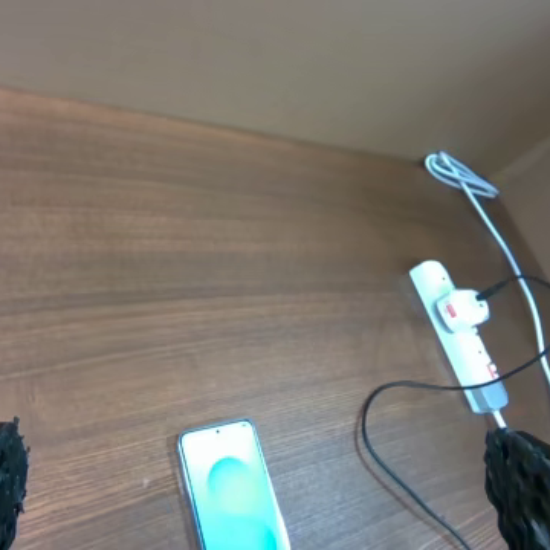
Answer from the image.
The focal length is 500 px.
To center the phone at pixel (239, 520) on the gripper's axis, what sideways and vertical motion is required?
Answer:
20mm left, 260mm down
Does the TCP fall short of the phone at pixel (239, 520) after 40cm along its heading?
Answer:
no
